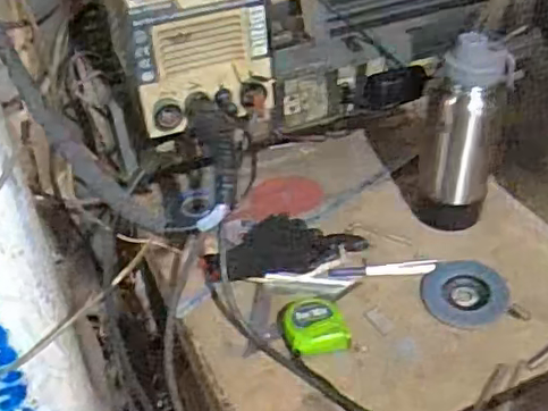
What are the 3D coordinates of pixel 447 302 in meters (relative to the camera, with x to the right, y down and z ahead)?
(0.208, 0.116, 0.801)

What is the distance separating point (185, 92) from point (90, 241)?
51.9 cm

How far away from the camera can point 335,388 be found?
69.8 centimetres

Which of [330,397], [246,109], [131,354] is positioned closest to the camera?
[330,397]

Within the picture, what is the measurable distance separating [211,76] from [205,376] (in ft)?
1.084

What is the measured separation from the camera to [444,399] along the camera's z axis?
697 millimetres

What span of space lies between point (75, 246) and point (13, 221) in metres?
0.312

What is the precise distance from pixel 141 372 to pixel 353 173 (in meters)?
0.772

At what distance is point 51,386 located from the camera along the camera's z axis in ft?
3.424

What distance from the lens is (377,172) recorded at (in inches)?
39.78

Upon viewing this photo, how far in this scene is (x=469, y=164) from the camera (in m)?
0.839

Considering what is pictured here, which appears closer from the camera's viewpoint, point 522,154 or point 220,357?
point 220,357

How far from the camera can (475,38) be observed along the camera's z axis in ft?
2.572

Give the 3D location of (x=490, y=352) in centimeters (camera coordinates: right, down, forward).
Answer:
(24.1, 16.3, 74.3)

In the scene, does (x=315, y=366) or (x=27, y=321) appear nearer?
(x=315, y=366)

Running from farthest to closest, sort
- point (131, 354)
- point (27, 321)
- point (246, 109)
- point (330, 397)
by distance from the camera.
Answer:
point (131, 354)
point (27, 321)
point (246, 109)
point (330, 397)

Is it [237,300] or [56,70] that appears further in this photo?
[56,70]

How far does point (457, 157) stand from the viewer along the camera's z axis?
0.831 meters

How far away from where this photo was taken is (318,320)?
29.12 inches

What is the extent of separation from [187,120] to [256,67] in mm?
99

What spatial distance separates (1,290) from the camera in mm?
897

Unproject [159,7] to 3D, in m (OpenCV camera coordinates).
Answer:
(-0.115, -0.198, 0.670)

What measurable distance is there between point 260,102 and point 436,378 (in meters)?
0.361
